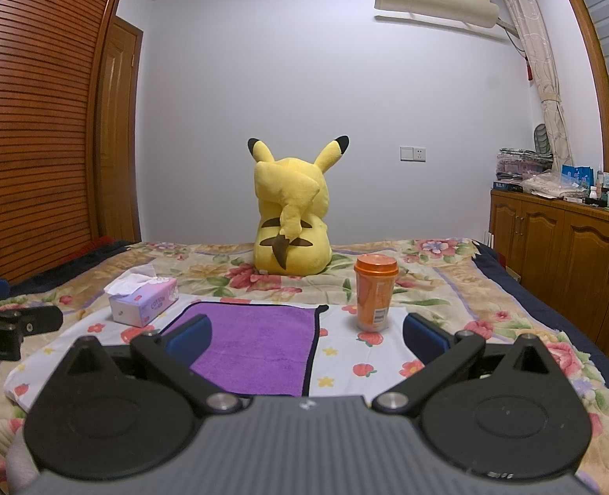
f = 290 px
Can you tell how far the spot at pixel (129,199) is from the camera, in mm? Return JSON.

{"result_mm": 1797}

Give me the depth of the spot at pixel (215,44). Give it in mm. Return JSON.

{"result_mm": 1588}

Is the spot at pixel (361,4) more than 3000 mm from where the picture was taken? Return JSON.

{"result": false}

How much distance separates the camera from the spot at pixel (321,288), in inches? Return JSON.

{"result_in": 29.8}

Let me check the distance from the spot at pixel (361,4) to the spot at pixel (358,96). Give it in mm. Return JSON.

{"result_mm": 736}

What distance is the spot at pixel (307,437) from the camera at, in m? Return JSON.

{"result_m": 0.045}

